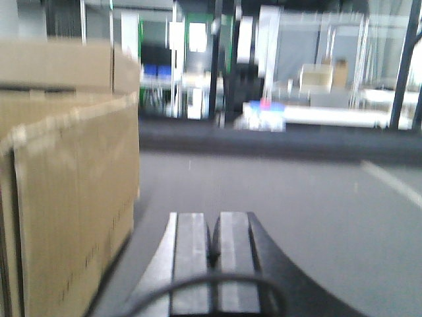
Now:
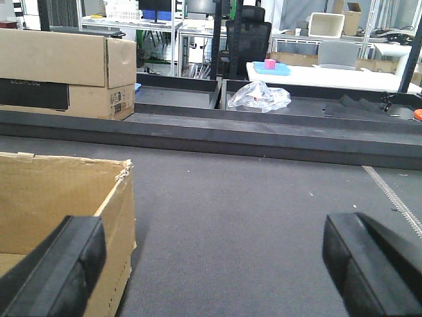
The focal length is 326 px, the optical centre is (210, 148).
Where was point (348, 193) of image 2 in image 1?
[349, 177]
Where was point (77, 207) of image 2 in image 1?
hidden
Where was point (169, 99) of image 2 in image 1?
hidden
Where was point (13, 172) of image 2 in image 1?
[23, 111]
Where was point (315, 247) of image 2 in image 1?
[319, 209]
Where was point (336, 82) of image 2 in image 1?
[330, 117]
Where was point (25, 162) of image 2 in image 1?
[36, 101]
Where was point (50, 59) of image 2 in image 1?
[60, 63]
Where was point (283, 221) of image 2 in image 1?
[285, 193]
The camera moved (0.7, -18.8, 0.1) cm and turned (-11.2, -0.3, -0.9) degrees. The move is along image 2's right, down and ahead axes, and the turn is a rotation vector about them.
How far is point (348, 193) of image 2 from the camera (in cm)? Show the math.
In image 1: (349, 177)
Lens distortion: small
Corrected for the turn = (349, 177) rotated by (11.2, 0.3, 0.9) degrees = (351, 115)
Parallax in y = 115 - 193 = -78 px
Pixels from centre = 115 - 148 = -33 px
Depth = (focal length × move down - pixels from centre × move ahead) / parallax = (326 × (-18.8) - (-33) × 0.1) / (-78) = (-6128.8 - (-3.3)) / (-78) = -6125.5 / (-78) = 78.5 cm
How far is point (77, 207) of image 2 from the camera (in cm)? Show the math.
In image 1: hidden, so can't triangulate
Depth by eye ≈ 49.1 cm
